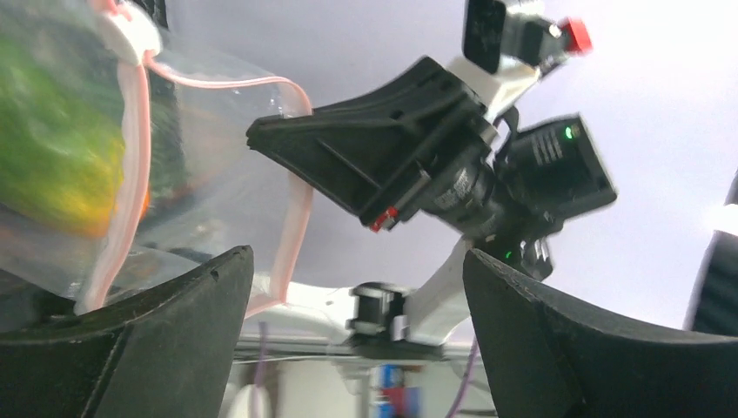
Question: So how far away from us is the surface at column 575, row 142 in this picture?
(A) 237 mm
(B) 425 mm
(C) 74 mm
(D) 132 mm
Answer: A

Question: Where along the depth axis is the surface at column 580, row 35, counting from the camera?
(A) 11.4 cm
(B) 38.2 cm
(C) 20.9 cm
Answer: C

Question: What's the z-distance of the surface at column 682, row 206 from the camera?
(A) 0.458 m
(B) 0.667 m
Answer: B

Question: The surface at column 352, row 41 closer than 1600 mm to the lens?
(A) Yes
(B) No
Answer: A

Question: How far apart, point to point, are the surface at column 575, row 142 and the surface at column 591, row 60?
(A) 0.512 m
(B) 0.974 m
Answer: A

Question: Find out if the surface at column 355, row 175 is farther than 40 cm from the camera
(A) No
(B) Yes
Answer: A

